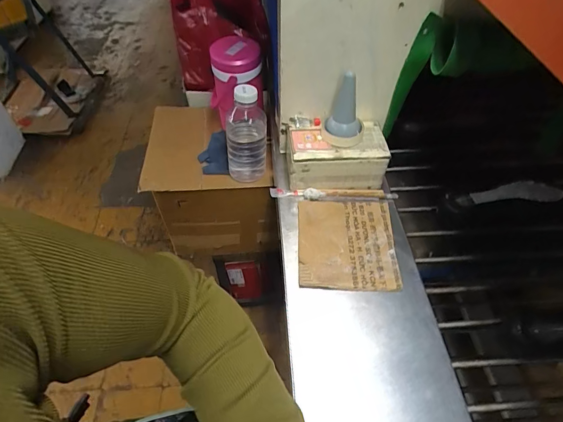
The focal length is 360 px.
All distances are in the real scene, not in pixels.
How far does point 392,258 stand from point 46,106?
2.281 meters

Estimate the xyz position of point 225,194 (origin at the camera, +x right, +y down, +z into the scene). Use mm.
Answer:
(-139, -41, 904)

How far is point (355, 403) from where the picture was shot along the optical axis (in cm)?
50.2

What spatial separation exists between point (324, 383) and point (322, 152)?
41.6cm

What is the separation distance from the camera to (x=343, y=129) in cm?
72.0

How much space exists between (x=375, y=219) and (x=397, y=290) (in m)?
0.154

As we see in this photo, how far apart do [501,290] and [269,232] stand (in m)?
0.586

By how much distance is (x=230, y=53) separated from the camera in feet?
2.758

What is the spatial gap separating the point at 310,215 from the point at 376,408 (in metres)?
0.349

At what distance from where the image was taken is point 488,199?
72.6 cm

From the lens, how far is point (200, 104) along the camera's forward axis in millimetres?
1142

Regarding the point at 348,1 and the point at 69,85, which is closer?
the point at 348,1

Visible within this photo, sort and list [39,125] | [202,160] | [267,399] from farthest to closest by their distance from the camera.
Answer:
1. [39,125]
2. [202,160]
3. [267,399]

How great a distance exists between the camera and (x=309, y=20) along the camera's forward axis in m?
0.622

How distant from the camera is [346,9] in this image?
61.4 centimetres

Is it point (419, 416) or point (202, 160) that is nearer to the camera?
point (419, 416)

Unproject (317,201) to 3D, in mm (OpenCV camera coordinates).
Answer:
(74, -19, 740)

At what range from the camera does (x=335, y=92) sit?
29.26 inches

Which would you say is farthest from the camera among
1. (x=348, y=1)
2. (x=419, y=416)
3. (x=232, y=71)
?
(x=232, y=71)

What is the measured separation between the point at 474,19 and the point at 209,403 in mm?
654

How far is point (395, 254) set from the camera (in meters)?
0.661

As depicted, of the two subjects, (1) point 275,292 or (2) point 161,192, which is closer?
(2) point 161,192

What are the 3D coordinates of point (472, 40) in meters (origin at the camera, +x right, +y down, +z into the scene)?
(0.313, -0.280, 0.593)
